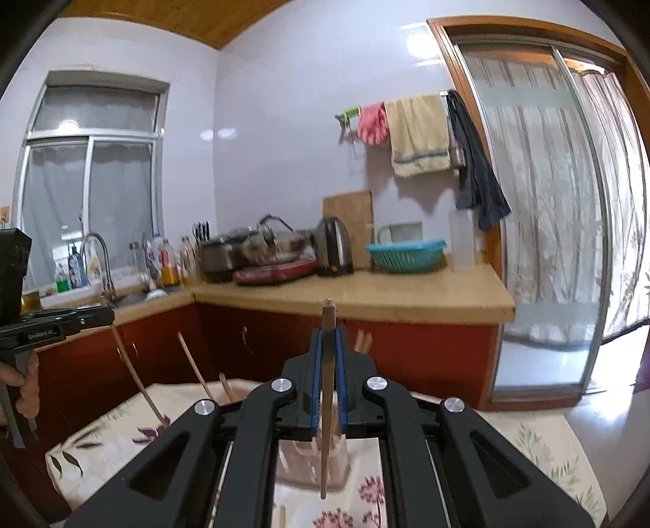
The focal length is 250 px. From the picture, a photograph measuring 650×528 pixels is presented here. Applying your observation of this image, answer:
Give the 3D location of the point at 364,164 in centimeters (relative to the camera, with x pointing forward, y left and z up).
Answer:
(108.5, -17.2, 51.4)

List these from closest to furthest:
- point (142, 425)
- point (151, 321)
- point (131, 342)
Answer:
point (142, 425), point (131, 342), point (151, 321)

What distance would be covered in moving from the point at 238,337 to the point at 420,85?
4.439 ft

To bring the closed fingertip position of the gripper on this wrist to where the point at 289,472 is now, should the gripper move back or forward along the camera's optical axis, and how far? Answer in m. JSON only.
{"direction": "forward", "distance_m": 0.138}

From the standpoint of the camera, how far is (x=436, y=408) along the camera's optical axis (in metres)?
0.067

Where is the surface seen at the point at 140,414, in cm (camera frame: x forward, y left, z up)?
(40.6, 45.8, -34.4)

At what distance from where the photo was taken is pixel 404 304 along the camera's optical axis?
52.6 centimetres

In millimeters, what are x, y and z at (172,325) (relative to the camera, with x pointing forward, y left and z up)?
(880, 648, -213)

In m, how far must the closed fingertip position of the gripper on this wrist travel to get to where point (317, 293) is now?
0.598

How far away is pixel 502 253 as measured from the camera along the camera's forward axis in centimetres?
83.4

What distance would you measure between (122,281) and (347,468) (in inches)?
58.45

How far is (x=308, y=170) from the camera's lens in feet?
4.071

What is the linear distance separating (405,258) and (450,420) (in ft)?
2.595

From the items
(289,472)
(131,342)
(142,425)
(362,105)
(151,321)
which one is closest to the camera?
(289,472)

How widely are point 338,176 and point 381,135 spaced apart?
32.2cm

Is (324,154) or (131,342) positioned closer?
(131,342)

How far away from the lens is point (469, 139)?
2.436ft

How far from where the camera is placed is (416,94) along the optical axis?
0.875 m

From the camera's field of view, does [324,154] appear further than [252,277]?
Yes

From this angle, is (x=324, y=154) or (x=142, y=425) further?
(x=324, y=154)

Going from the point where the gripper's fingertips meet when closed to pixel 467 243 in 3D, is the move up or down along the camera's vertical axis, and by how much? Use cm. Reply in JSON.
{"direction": "up", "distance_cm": 13.6}

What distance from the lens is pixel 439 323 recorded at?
0.498 m

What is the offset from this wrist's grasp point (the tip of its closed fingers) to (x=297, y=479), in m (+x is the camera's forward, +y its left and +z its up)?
(0.138, 0.044, -0.259)

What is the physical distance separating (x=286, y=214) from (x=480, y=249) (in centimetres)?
100.5

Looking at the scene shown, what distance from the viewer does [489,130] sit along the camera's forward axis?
92.7 cm

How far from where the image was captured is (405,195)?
1.021 m

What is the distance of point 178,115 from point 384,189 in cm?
159.3
